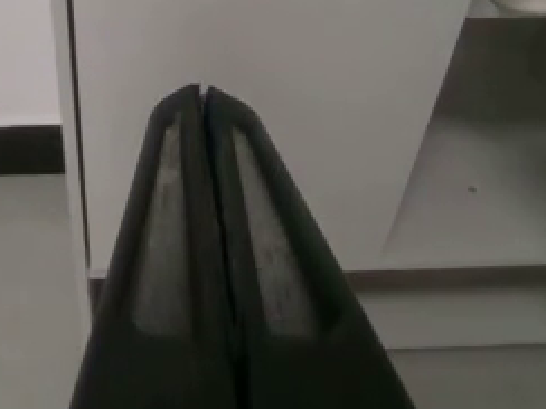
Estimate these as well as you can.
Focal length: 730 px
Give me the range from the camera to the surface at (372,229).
Approximately 62.1 centimetres.

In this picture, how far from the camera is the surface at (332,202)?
Approximately 58.4 centimetres.

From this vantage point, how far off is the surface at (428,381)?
Depth: 77.9 centimetres.

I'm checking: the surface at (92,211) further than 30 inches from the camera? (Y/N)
N

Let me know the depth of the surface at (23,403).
Estimated at 68.7 centimetres.

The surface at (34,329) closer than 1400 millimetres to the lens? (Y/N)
Y

